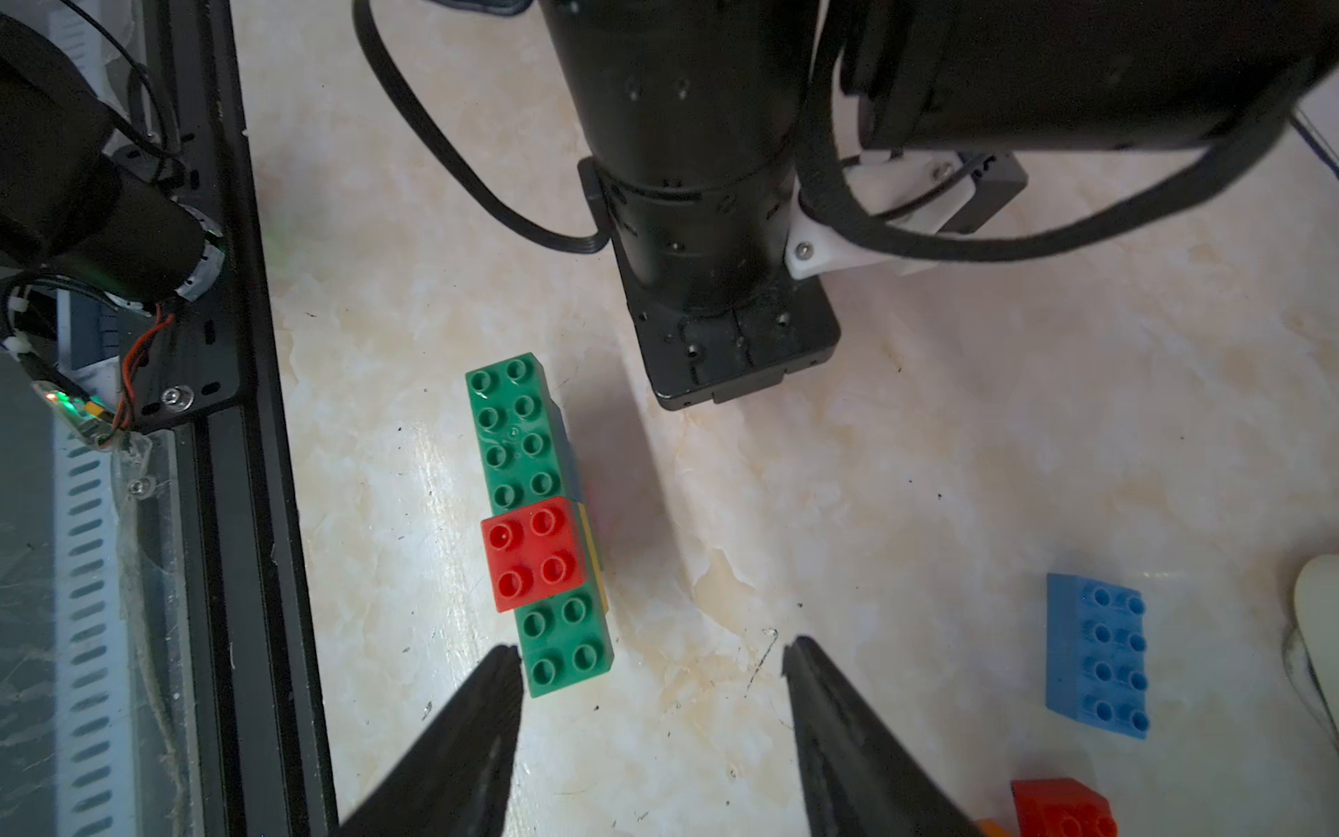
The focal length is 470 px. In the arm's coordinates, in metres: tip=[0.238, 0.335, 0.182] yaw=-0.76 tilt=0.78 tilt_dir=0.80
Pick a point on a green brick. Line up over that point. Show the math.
Green brick: pixel (513, 411)
Where the gripper would land: (654, 610)
Error right in the image ≈ -0.061 m
Error up in the image ≈ 0.079 m
Image right, in the arm's axes = (cos(yaw), sin(yaw)) = (cos(-0.76), sin(-0.76)) = (0.725, -0.689)
Image up, in the arm's axes = (-sin(yaw), cos(yaw)) = (0.689, 0.725)
Move = error right × image right + error up × image up = -0.061 × (0.725, -0.689) + 0.079 × (0.689, 0.725) = (0.010, 0.099) m
Goal = tip + move = (0.238, 0.335) + (0.010, 0.099) = (0.248, 0.434) m
Length of the move = √(0.010² + 0.099²) = 0.100 m
Lined up already (within 0.02 m)? 0.100 ≥ 0.02, so no
